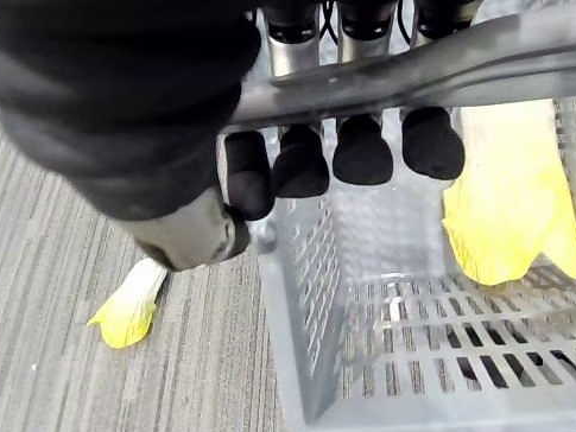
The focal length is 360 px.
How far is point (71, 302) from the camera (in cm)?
85.1
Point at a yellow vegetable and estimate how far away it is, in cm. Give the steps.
Position in the image: (124, 317)
Edges: (116, 289), (151, 318)
Apparent size = √((151 − 116)² + (318 − 289)²) = 45 px
True size ≈ 9.4 cm
Distance = focal length × true size / apparent size = 360 × 9.4 / 45 = 75.2 cm
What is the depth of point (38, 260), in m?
0.940
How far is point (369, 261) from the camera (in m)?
0.344
